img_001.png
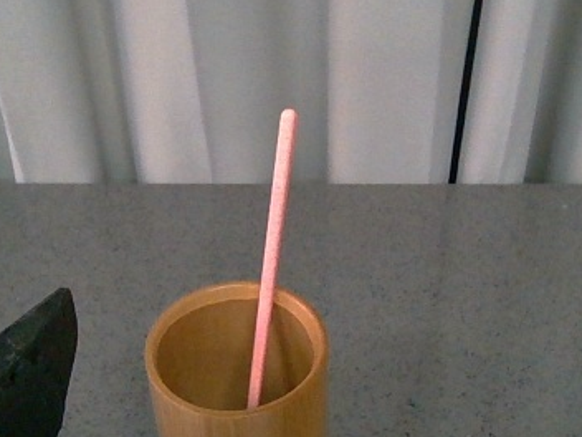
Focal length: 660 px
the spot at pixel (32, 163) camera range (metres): 0.665
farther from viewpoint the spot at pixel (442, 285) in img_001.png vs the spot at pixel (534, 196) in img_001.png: spot at pixel (534, 196) in img_001.png
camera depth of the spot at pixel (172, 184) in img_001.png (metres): 0.681
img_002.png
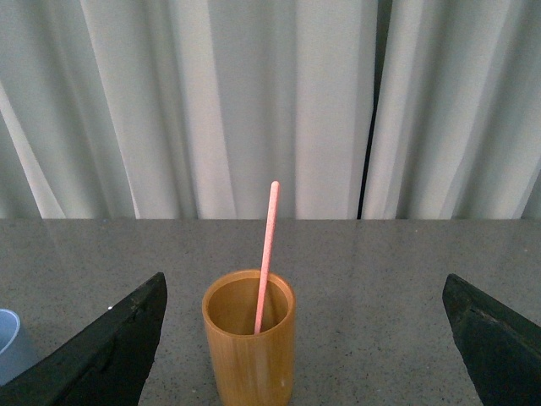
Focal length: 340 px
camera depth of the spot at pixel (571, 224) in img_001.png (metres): 0.613
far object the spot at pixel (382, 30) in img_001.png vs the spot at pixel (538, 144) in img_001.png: spot at pixel (538, 144) in img_001.png
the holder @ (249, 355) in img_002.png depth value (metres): 0.273
